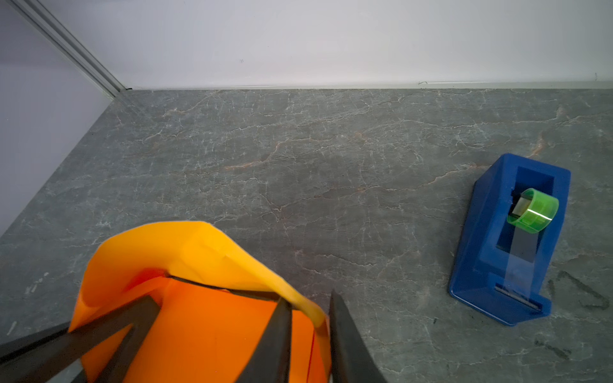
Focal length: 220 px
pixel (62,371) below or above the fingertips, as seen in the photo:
Below.
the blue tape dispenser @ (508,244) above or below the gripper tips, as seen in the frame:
Above.
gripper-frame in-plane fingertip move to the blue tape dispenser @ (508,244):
Right: 19.5 cm and down: 5.7 cm.
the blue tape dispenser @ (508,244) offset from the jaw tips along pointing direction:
9.8 cm.
